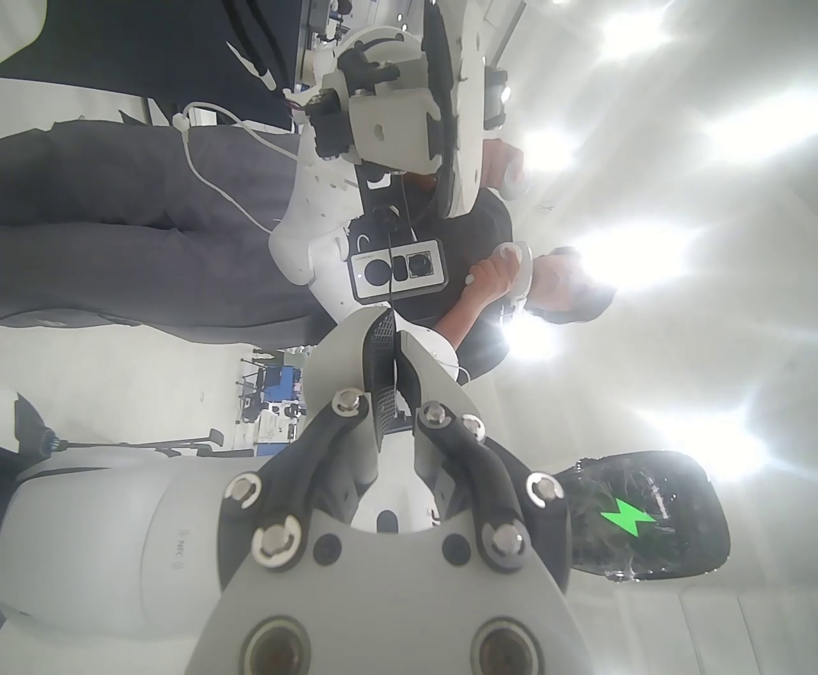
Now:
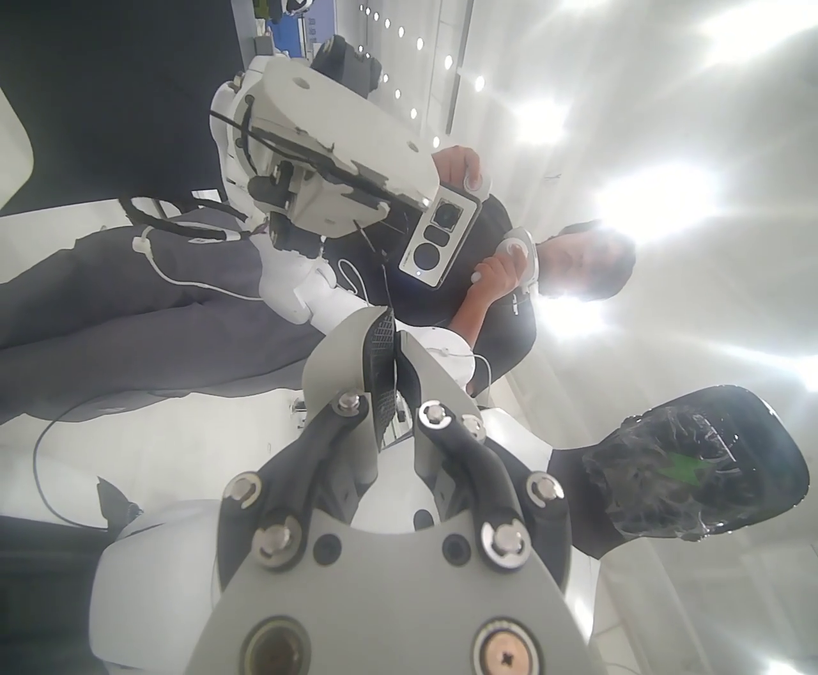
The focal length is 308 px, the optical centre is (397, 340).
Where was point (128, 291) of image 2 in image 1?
[101, 197]
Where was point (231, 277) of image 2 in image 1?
[224, 215]
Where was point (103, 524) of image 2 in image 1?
[14, 447]
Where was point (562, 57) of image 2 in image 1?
[589, 96]
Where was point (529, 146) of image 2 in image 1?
[534, 171]
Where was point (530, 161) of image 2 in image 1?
[531, 186]
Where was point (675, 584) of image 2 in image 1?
hidden
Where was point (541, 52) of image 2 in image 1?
[572, 85]
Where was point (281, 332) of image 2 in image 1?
[267, 290]
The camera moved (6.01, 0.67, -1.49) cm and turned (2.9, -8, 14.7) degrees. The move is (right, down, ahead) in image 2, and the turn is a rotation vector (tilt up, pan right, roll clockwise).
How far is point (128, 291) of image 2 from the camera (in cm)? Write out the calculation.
In image 1: (101, 197)
Lens distortion: too large to triangulate
Depth ≈ 62.7 cm
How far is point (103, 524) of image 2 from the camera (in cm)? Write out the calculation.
In image 1: (14, 447)
Lens distortion: too large to triangulate
Depth ≈ 70.5 cm
